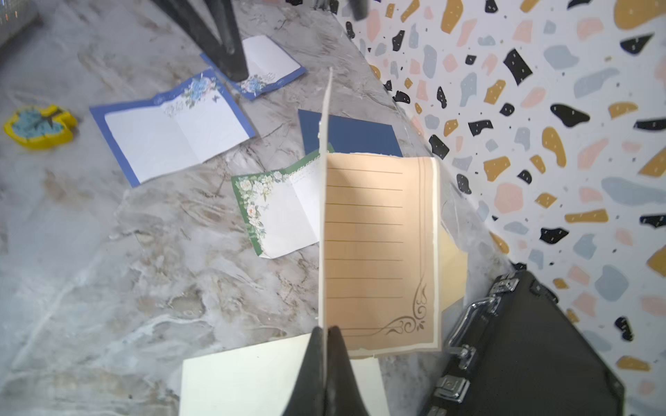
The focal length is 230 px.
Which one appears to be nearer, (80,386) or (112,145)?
(80,386)

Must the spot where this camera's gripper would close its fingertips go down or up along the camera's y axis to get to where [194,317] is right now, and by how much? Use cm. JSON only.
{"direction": "down", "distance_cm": 6.1}

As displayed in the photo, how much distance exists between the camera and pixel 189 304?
0.255 metres

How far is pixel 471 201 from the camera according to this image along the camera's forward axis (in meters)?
0.535

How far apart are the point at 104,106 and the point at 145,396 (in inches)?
13.10

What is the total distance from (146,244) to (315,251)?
201mm

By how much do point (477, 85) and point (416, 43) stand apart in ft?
0.541

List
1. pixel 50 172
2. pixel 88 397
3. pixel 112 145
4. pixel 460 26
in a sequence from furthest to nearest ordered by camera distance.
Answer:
pixel 460 26
pixel 112 145
pixel 50 172
pixel 88 397

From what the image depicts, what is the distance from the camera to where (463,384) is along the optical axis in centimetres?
27.3

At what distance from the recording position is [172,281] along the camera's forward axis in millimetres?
258

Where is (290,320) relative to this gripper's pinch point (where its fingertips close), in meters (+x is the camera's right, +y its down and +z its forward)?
(-0.047, 0.079, 0.189)

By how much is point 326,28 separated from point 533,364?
75.2cm

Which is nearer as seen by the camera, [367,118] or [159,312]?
[159,312]

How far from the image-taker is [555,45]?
1.173 ft

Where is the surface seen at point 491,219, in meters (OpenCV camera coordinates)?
(0.358, 0.026, 0.513)

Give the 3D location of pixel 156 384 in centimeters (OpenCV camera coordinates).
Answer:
(-16.2, 15.6, 21.9)

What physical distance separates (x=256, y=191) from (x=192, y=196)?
0.268 ft

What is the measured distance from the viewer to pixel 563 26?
13.58 inches

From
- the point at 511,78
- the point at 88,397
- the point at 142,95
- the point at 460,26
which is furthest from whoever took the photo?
the point at 460,26

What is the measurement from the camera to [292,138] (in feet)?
1.344

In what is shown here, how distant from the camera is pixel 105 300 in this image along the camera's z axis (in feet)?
0.762

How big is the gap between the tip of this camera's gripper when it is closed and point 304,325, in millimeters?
213

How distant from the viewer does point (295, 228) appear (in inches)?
13.27

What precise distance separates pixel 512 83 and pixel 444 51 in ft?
0.479

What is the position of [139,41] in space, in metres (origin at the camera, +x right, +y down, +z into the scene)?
(-0.310, -0.253, 0.383)

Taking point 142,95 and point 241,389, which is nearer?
point 241,389

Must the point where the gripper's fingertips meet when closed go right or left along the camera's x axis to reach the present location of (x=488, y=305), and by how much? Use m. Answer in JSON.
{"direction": "right", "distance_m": 0.248}
